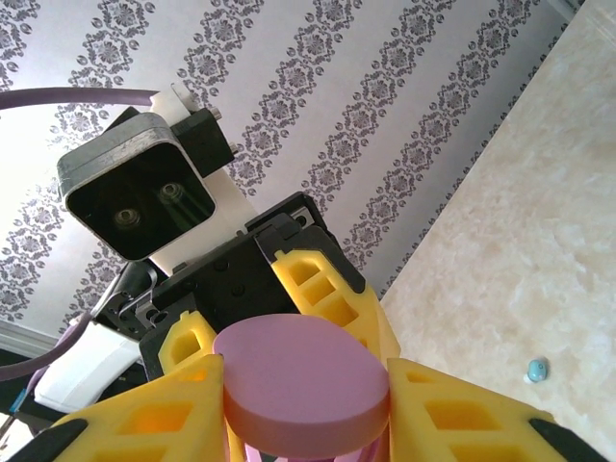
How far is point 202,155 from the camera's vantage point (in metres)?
0.15

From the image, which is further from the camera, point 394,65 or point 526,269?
point 394,65

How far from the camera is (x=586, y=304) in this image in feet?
1.28

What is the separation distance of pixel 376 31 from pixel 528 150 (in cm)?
31.4

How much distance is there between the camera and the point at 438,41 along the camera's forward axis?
0.65m

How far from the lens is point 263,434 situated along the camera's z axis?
0.07 meters

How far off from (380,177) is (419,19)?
0.28 metres

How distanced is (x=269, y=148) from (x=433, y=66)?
0.33 metres

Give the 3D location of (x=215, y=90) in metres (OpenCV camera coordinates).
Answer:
(-0.154, -0.239, 0.625)

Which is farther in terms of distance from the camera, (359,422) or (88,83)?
(88,83)

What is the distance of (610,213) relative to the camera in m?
0.41

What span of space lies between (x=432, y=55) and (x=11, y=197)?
0.76 meters

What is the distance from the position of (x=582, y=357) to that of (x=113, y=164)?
443mm

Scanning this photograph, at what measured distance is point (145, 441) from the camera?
0.06 meters

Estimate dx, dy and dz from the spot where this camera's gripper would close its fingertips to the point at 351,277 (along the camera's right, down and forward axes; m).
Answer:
(0.015, -0.020, 0.045)

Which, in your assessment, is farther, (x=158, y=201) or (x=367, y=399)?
(x=158, y=201)

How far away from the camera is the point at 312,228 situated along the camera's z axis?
0.16 m

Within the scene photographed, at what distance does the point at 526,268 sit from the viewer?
47.7 centimetres

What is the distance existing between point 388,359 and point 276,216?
10.5cm

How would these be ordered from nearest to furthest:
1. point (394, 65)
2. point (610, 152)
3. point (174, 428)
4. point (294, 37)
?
point (174, 428)
point (610, 152)
point (294, 37)
point (394, 65)

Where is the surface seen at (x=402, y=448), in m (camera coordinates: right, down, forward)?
(0.018, 0.040, 0.071)

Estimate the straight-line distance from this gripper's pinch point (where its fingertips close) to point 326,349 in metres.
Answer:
0.008

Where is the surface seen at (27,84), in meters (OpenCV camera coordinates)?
(-0.433, -0.233, 0.578)

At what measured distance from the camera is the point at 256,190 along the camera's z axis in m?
0.69

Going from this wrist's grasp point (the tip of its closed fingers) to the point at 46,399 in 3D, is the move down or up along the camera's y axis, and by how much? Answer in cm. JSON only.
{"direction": "down", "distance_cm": 13.0}

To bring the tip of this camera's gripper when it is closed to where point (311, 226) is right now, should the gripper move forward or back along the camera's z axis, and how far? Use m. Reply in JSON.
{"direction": "forward", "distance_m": 0.068}

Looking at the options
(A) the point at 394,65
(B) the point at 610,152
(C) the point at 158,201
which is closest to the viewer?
(C) the point at 158,201
